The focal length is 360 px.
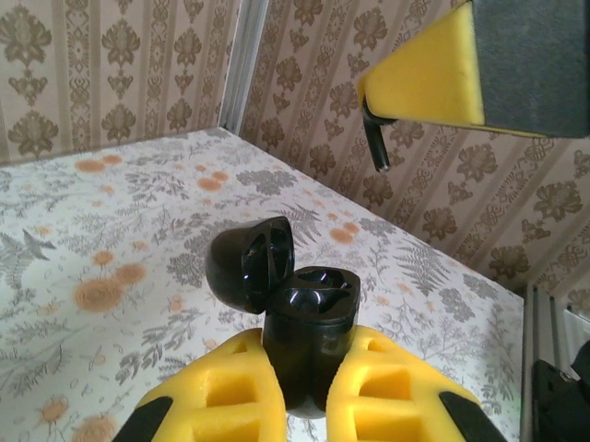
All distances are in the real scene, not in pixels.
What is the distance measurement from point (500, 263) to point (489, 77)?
0.663 metres

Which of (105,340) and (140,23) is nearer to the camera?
(105,340)

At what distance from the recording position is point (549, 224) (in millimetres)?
607

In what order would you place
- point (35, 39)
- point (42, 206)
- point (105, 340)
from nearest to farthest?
1. point (105, 340)
2. point (42, 206)
3. point (35, 39)

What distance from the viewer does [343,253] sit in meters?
0.562

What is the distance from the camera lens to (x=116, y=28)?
0.558 metres

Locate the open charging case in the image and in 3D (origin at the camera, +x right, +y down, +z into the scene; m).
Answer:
(309, 304), at (0.003, 0.020, 0.088)

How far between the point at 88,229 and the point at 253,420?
45.9 cm

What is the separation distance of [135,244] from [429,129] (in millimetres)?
531

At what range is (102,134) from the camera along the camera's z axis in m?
0.632

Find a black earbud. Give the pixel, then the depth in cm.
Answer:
(376, 139), 13.8 cm

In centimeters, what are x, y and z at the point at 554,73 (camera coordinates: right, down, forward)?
(7.5, -4.4, 10.4)

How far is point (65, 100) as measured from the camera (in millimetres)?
550

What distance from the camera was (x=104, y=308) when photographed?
0.358 metres

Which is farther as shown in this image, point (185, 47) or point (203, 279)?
point (185, 47)

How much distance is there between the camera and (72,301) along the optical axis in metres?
0.352

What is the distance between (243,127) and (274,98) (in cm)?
11.8

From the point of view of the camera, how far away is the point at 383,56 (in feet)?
2.166

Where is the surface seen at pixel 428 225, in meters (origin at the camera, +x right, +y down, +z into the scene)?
(0.261, 0.007, 0.720)
